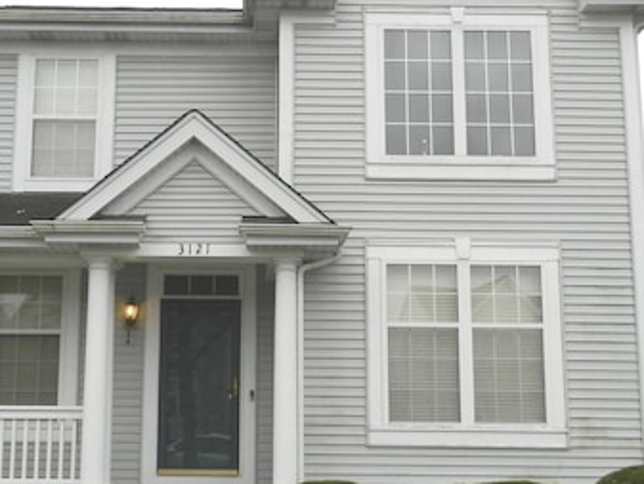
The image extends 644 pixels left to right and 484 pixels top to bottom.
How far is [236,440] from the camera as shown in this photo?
31.7ft

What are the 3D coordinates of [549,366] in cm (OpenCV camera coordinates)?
(250, 138, 952)

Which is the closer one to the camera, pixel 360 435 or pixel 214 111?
pixel 360 435

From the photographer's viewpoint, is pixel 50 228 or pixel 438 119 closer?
pixel 50 228

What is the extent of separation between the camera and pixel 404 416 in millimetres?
9330

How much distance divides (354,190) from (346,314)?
1.44 m

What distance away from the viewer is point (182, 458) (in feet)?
31.5

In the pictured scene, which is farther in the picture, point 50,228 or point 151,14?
point 151,14

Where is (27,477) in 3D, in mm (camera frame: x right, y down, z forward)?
(-3177, 2536, 8822)

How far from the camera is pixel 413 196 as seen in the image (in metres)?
9.83

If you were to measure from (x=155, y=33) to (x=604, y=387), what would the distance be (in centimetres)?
687

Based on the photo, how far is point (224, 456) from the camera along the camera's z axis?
960 cm

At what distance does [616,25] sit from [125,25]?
596cm

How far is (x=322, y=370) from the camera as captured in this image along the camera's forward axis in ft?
30.7

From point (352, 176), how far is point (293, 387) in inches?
103

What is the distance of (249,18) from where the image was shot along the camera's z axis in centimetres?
1062

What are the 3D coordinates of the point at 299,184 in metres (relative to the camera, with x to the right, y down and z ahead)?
(-0.27, -0.65, 9.73)

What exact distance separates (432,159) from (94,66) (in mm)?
4497

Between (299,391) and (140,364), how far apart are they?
2.13 meters

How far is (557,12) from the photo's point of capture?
34.2 ft

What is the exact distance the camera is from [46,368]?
32.5 feet
